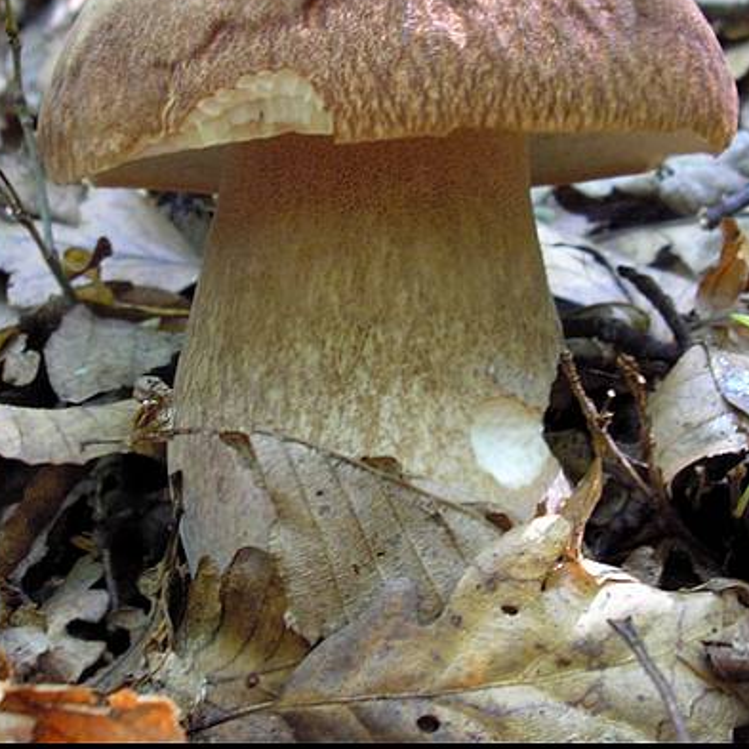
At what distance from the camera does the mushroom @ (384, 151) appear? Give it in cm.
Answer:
30.4
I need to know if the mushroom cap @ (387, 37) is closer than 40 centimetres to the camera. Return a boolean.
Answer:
true
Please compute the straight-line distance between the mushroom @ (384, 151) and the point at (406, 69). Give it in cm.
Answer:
3.9
